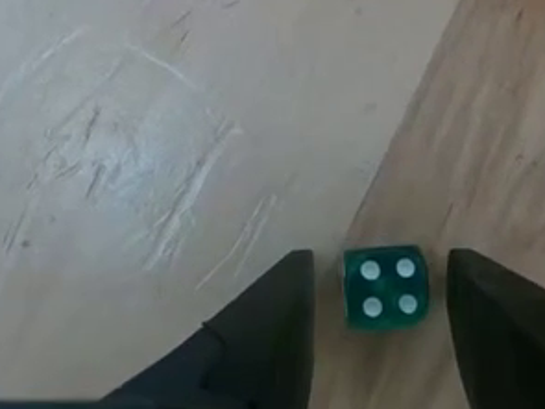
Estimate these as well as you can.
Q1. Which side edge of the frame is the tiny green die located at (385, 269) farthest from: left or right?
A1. Left

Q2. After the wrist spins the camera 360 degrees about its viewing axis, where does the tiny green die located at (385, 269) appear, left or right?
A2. Right

